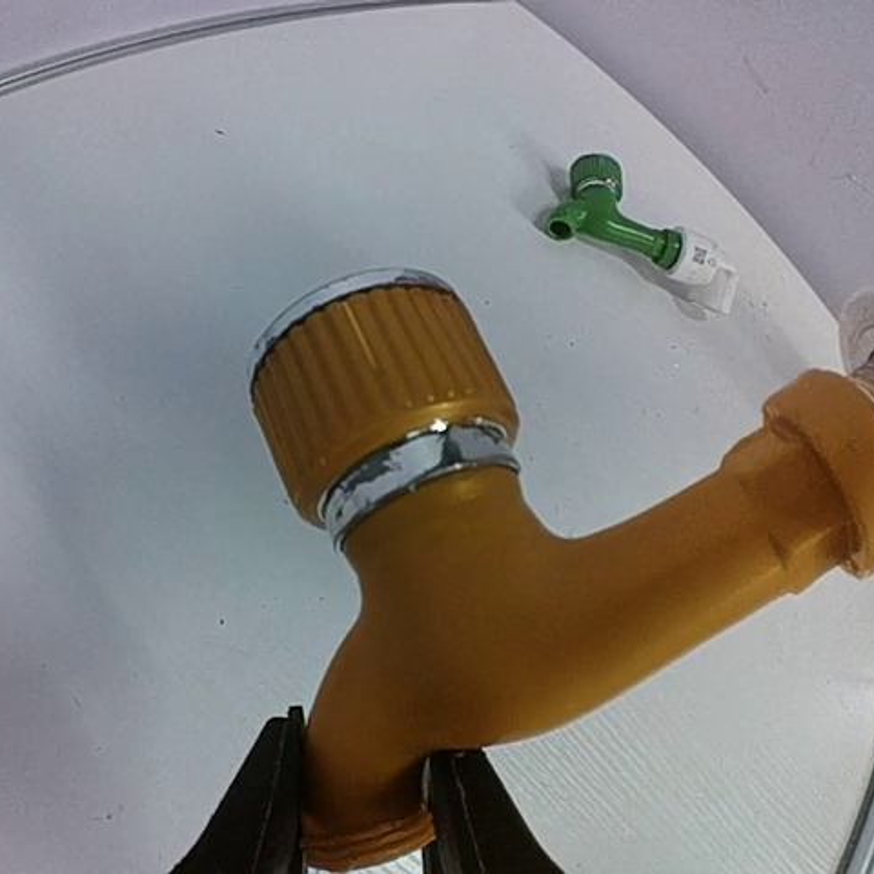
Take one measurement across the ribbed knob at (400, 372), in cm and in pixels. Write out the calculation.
Actual size ≈ 3.4 cm
Edges: (265, 431), (479, 338)
Apparent size = √((479 − 265)² + (431 − 338)²) = 233 px
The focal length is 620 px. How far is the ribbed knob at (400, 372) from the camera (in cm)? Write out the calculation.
Depth = focal length × actual size / apparent size = 620 × 3.4 / 233 = 9.0 cm
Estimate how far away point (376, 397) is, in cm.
8.1
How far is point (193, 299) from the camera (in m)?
0.270
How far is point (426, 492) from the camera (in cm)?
7.9
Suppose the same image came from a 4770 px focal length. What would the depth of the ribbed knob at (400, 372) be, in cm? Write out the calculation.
Depth = focal length × actual size / apparent size = 4770 × 3.4 / 233 = 69.6 cm
